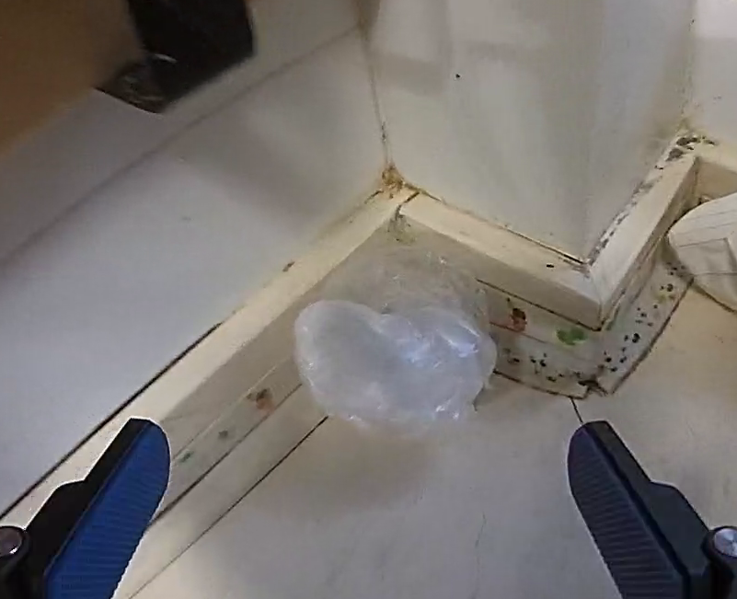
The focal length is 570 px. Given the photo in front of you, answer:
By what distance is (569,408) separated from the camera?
0.293 meters

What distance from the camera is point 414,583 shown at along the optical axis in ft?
0.802

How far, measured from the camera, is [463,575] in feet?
0.801

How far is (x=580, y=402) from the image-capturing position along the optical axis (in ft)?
0.969

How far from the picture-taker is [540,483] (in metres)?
0.268

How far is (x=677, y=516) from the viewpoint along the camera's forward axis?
8.1 cm

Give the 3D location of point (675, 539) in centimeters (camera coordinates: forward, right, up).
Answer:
(7.6, 4.9, -3.9)

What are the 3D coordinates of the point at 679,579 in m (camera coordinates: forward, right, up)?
(0.069, 0.046, -0.043)

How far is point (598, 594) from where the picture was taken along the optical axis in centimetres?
22.8

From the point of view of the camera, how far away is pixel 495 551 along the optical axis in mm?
249

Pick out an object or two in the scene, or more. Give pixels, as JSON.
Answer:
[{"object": "white column", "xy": [533, 9]}, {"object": "clear crumpled wad", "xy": [392, 363]}]

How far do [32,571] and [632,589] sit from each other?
0.098 m
